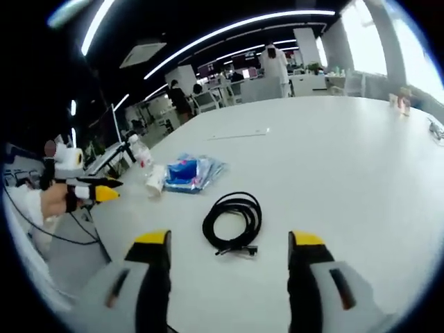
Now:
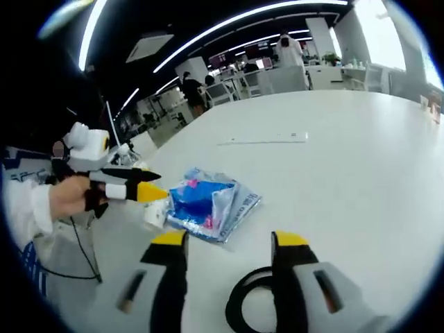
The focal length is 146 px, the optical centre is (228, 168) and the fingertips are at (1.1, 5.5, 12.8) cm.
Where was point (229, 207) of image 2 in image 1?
[208, 171]
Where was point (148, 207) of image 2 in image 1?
[151, 176]
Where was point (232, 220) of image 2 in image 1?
[209, 177]
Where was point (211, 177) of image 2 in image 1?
[196, 158]
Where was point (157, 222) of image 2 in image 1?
[158, 186]
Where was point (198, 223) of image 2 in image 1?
[187, 183]
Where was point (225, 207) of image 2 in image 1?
[205, 170]
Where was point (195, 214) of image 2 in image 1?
[184, 178]
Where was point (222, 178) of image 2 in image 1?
[204, 158]
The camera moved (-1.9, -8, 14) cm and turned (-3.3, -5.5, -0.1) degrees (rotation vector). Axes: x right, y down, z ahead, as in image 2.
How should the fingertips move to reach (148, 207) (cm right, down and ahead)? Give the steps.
Same point in image 1: (151, 176)
Lens distortion: too large to triangulate
Depth by eye ≈ 25.8 cm
Right of the camera ≈ -16.3 cm
Down from the camera ≈ 8.0 cm
Offset = (right, down, depth) - fingertips = (-16.3, 8.0, 25.8) - (1.1, 5.5, 12.8) = (-17.4, 2.5, 13.0) cm
Between the fingers? no
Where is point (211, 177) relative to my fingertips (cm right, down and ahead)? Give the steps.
Same point in image 1: (196, 158)
Lens distortion: small
With the camera's turn undone = (196, 158) rotated by (3.3, 5.5, 0.1) degrees = (210, 150)
Parallax in y = 150 - 177 = -27 px
Pixels from centre = 150 - 168 = -18 px
Depth = (focal length × move down - pixels from centre × move ahead) / parallax = (146 × (-8) - (-18) × 14) / (-27) = (-1168 - (-252)) / (-27) = -916 / (-27) = 33.9 cm
Right of the camera ≈ -3.8 cm
Down from the camera ≈ 2.2 cm
Offset = (right, down, depth) - fingertips = (-3.8, 2.2, 33.9) - (1.1, 5.5, 12.8) = (-4.9, -3.3, 21.1) cm
Between the fingers? no
